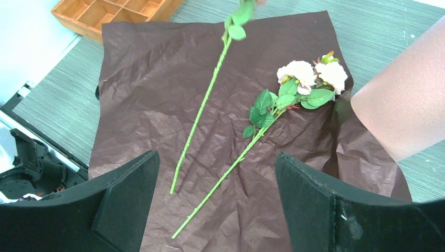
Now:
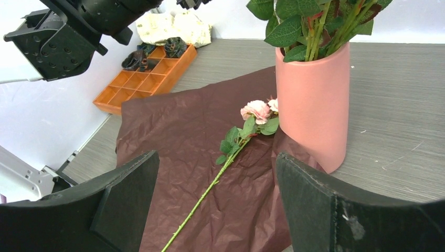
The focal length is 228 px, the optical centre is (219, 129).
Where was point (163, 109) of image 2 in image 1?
[166, 45]
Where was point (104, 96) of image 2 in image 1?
[67, 6]
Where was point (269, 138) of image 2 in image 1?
[309, 112]
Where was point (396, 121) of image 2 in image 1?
out of view
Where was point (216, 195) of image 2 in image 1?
[241, 174]
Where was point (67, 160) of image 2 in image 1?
[18, 94]
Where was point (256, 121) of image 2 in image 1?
[298, 89]
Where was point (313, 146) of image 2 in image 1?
[398, 150]
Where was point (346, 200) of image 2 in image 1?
on the gripper
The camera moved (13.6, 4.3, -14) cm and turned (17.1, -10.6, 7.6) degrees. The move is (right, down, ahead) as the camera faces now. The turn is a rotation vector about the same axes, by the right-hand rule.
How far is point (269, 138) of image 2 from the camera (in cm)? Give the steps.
In image 1: (309, 112)
Lens distortion: small
Corrected for the turn = (309, 112) rotated by (-17.1, 10.6, -7.6) degrees = (366, 166)
Disparity in x = 366 - 269 = 97 px
Pixels from centre = 366 - 219 = 147 px
Depth = (focal length · move right - pixels from centre · move ahead) / disparity = (228 · 13.6 - 147 · (-14)) / 97 = (3100.8 - (-2058)) / 97 = 5158.8 / 97 = 53.2 cm
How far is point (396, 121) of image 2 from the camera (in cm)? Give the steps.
In image 1: out of view, so can't triangulate
Depth by eye ≈ 46.9 cm
